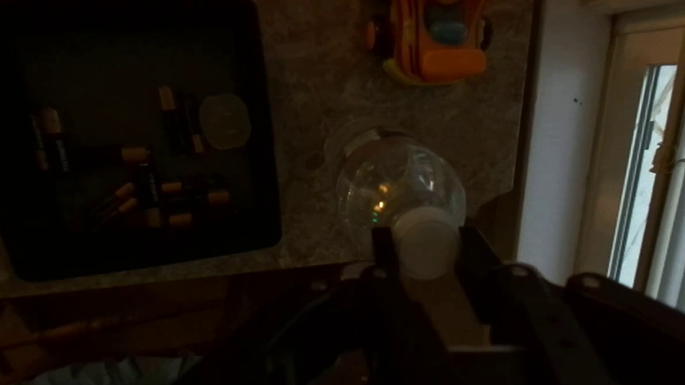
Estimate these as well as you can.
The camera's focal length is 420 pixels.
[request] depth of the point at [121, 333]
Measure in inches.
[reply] ~26.5 in
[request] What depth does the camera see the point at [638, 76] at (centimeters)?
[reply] ~42.1 cm
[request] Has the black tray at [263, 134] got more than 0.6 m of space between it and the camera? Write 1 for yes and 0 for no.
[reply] 0
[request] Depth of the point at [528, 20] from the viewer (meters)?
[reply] ~0.364 m
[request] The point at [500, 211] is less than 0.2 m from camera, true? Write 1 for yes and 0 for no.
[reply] 0
